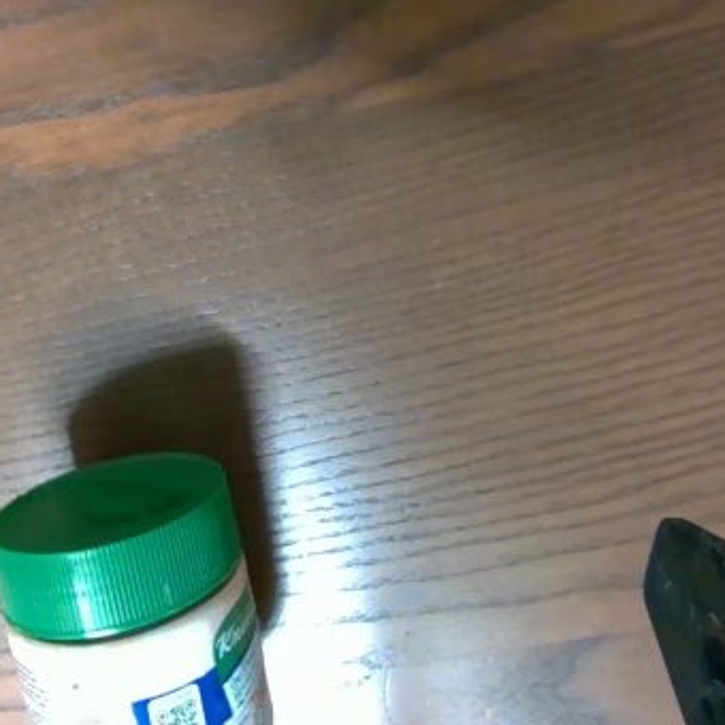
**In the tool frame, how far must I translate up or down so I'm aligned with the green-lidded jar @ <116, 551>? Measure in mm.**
39 mm down

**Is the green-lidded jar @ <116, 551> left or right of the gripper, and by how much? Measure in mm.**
39 mm left

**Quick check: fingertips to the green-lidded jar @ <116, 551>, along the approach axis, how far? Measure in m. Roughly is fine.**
Roughly 0.05 m

